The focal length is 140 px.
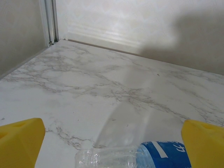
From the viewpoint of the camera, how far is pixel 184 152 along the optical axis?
0.139 meters

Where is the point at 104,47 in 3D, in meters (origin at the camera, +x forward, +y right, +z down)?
(0.504, -0.027, -0.131)

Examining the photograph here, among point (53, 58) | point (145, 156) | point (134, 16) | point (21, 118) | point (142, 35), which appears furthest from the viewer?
point (142, 35)

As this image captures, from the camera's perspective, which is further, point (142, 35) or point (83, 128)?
point (142, 35)

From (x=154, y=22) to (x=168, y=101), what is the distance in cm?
25.9

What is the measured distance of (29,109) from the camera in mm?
228

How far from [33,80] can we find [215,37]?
1.675 ft

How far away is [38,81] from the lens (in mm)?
288

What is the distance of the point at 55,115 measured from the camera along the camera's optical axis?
0.745 feet

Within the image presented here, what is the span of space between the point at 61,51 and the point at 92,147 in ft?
1.010

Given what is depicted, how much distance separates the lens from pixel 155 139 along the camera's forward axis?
21.7cm

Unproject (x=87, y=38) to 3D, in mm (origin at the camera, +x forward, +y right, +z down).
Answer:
(498, -86, -163)

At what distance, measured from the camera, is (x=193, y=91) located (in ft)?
1.118

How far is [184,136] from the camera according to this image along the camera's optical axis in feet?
0.303

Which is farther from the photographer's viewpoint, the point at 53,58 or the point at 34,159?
the point at 53,58

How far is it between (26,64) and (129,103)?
0.263 m

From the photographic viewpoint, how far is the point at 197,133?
0.079 metres
